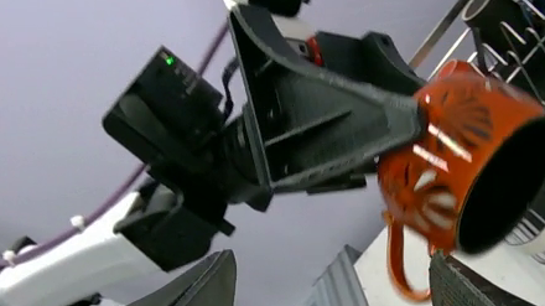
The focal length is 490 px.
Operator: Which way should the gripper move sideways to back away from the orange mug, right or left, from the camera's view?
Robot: left
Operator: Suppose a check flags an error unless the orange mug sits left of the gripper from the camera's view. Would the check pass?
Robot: no
